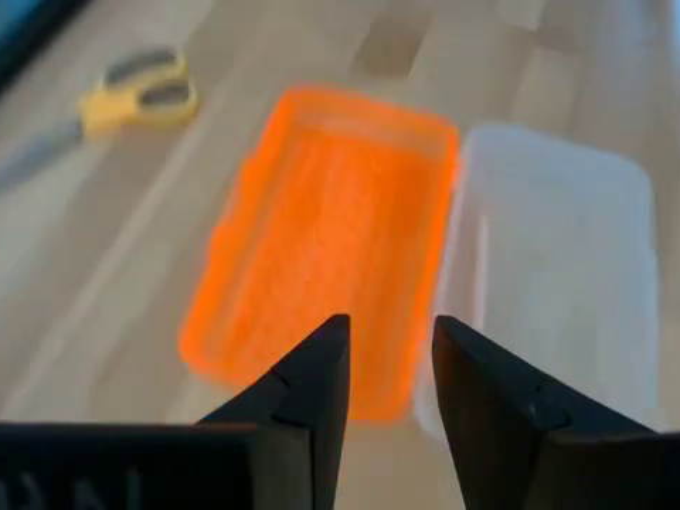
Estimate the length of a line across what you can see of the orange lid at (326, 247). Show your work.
Physical span ≈ 14.9 cm
Edge pixels: (222, 218), (436, 279)
Span in the image = √((436 − 222)² + (279 − 218)²) = 223 px
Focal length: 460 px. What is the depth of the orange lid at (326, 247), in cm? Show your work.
Distance from the camera = focal length × physical span ÷ span in the image = 460 × 14.9 ÷ 223 = 30.7 cm
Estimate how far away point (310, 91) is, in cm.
37.9
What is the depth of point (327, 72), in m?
0.389
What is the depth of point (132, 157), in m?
0.347
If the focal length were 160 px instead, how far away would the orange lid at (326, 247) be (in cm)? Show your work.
Distance from the camera = focal length × physical span ÷ span in the image = 160 × 14.9 ÷ 223 = 10.7 cm
